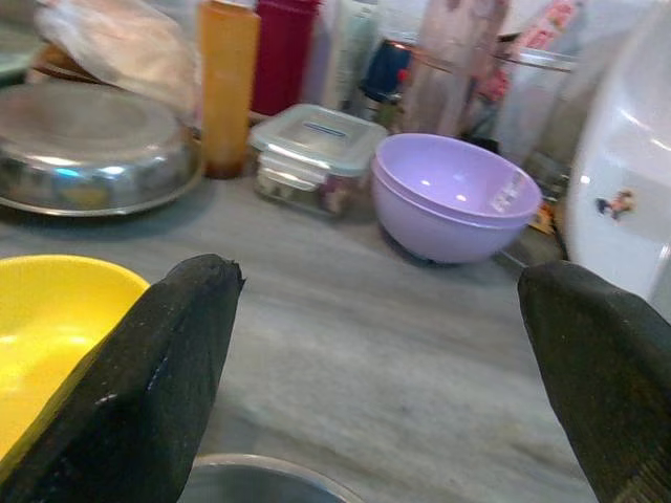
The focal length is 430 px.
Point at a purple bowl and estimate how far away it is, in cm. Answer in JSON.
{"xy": [454, 196], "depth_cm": 41.2}
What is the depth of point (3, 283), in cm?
19.3
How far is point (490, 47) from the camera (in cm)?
41.6
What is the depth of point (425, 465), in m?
0.22
